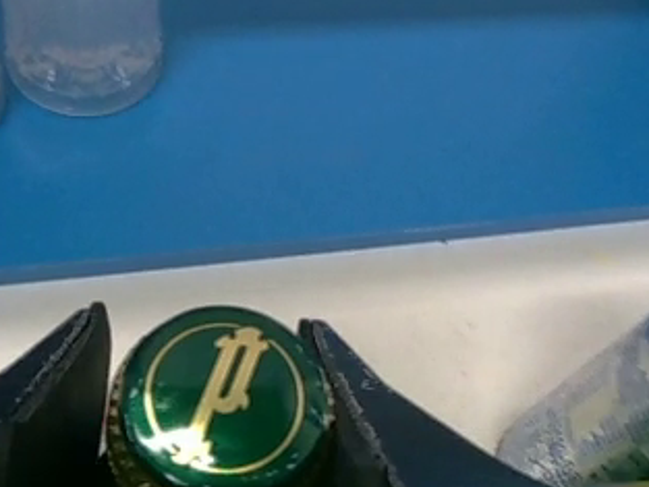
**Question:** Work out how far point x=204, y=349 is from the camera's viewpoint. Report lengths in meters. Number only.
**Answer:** 0.122

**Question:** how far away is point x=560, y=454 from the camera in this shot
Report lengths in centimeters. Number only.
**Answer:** 24.8

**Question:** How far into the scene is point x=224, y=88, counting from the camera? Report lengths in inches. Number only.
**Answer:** 13.7

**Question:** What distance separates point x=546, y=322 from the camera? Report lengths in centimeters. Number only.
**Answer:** 33.3

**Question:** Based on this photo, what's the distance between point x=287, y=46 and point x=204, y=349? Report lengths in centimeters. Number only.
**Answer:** 26.6

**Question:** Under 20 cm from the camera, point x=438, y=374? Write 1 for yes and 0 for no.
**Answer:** 0

